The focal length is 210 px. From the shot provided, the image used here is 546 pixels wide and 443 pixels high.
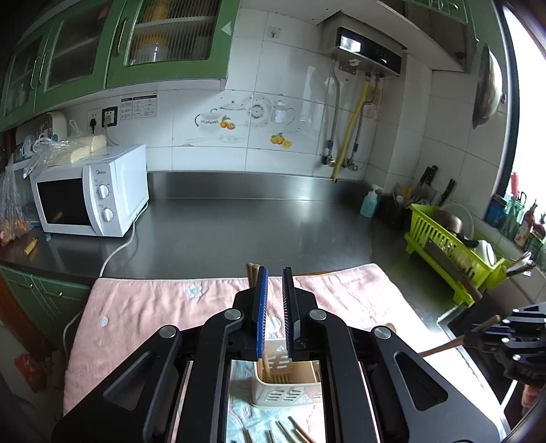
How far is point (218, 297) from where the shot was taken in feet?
1.388

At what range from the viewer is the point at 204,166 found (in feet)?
2.816

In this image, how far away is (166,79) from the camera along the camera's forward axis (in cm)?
40.8

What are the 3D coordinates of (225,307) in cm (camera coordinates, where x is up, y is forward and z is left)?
(-18.1, 40.3, 10.3)

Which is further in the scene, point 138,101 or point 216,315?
point 138,101

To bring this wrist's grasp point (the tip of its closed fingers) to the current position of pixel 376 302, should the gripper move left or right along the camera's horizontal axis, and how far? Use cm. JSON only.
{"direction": "right", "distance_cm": 25.5}

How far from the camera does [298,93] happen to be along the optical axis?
2.612 ft

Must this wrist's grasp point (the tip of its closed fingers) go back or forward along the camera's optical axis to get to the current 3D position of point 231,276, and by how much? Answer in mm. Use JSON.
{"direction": "forward", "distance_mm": 379}

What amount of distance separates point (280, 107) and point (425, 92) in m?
0.784

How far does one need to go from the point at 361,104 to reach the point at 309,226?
0.622 m

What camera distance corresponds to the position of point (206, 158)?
0.846 metres

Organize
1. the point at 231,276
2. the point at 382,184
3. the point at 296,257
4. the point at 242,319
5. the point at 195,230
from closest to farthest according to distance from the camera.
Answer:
the point at 242,319 < the point at 231,276 < the point at 296,257 < the point at 195,230 < the point at 382,184

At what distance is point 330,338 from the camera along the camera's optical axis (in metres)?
0.063

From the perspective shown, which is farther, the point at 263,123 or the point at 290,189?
the point at 290,189

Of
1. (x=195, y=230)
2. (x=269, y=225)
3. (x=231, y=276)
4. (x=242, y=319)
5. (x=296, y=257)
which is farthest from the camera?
(x=269, y=225)

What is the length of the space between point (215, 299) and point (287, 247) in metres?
0.302

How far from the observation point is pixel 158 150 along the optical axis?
0.765 m

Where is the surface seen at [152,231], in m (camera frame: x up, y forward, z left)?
(-0.039, 0.616, 0.408)

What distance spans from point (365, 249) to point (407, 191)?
0.505 m

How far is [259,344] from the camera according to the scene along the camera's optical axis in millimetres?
69

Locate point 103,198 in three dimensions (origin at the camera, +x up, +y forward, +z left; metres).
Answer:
(0.064, 0.455, 0.495)

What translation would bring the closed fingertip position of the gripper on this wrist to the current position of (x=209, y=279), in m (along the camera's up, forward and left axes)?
(-0.105, 0.335, 0.154)

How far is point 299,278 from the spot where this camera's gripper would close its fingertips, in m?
0.401

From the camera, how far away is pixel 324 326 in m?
0.069

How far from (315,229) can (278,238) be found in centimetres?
16.7

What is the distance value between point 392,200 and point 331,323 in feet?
3.392
